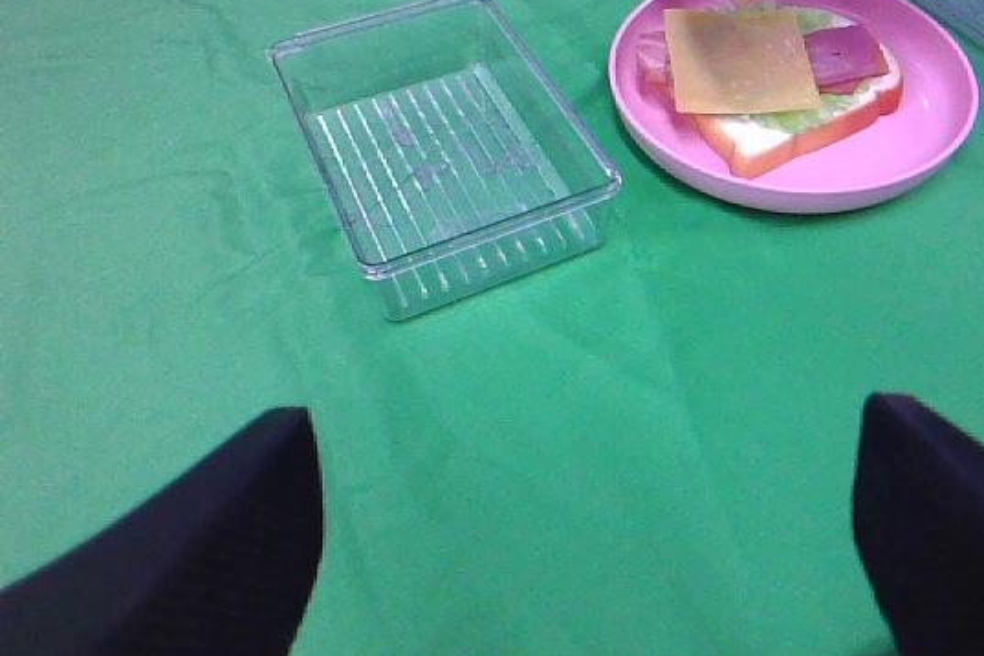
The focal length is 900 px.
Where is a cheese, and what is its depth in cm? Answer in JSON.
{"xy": [739, 63], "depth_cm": 52.7}
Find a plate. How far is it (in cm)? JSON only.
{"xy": [889, 156], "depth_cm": 51.6}
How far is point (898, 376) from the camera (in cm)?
42.4
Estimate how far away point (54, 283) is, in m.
0.463
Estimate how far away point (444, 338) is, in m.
0.438
